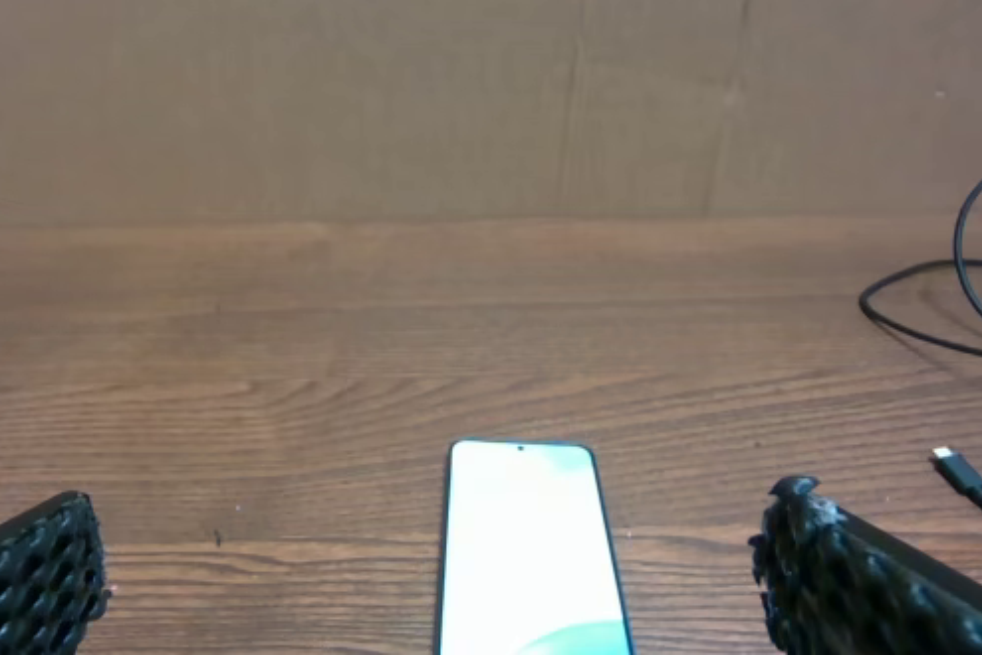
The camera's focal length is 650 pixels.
Seen from the wrist camera, the phone at (x=532, y=584) sits off the gripper axis vertically, at 6.0 inches down.
To bring the tool in line with the phone at (x=532, y=584), nudge it right.
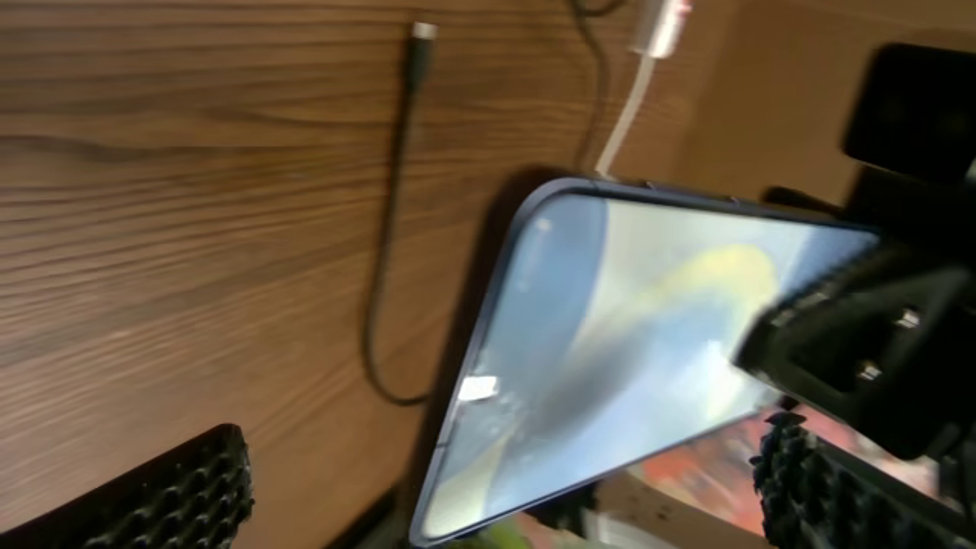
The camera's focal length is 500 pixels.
Seen from the wrist camera, the phone at (x=590, y=378) sits off the gripper axis vertically, at 0.4 inches up.
To bring the tool in line with the phone at (x=590, y=378), nudge it right.
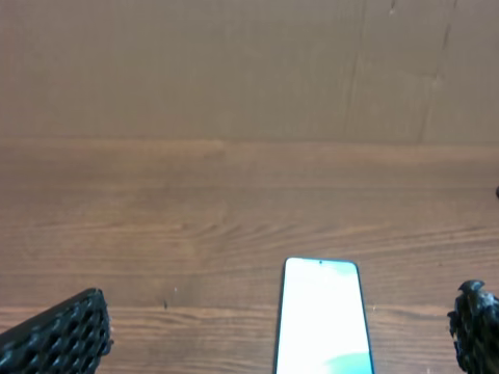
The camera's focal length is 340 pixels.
Seen from the wrist camera, the phone at (x=324, y=347) sits off the gripper axis vertically, at 6.4 inches down.
To bring the tool in line with the phone at (x=324, y=347), nudge it right.
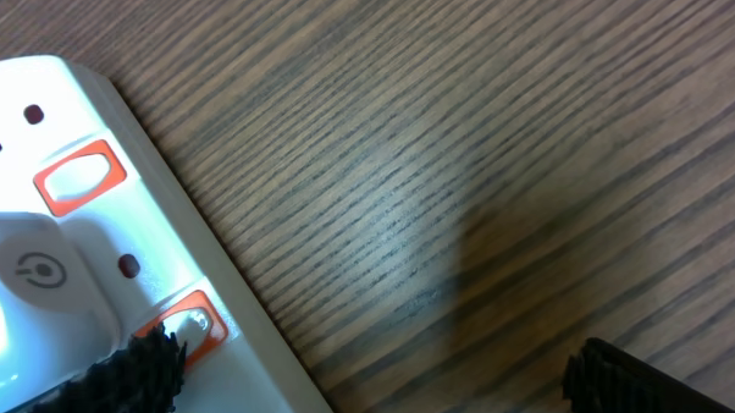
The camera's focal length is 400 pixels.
Seen from the wrist camera, the white power strip at (x=87, y=176) sits off the gripper axis vertically, at 1.3 inches up.
To bring the tool in line with the white power strip at (x=87, y=176), nudge it left.
